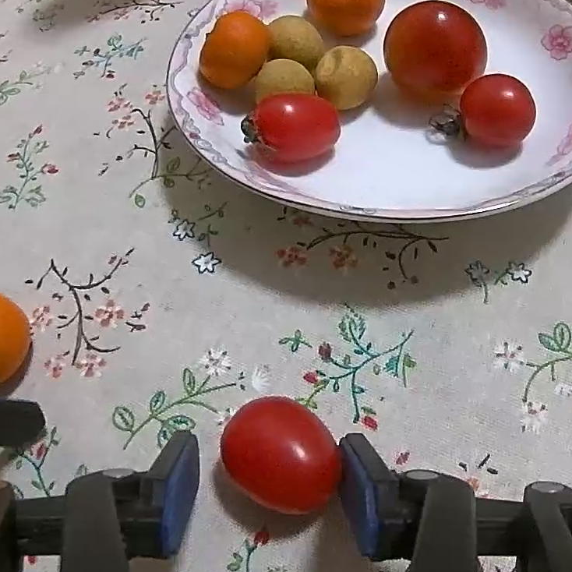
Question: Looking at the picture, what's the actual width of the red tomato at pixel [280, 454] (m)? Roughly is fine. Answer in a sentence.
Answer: The red tomato at pixel [280, 454] is approximately 0.03 meters in width.

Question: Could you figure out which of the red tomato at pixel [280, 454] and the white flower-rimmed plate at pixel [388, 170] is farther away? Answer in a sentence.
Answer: Comparing the white flower-rimmed plate at pixel [388, 170] and the red tomato at pixel [280, 454], the more distant object is the white flower-rimmed plate.

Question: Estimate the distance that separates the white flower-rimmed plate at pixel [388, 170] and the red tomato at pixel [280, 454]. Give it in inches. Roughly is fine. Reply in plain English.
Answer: Straight-line distance, the white flower-rimmed plate at pixel [388, 170] to the red tomato at pixel [280, 454]: 5 inches.

